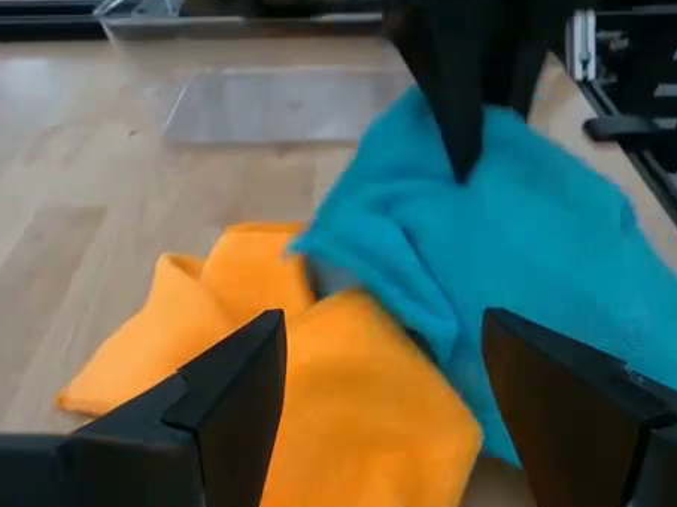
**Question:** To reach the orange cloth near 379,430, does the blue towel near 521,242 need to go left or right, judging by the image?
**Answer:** left

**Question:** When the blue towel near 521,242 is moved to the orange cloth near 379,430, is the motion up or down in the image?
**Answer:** down

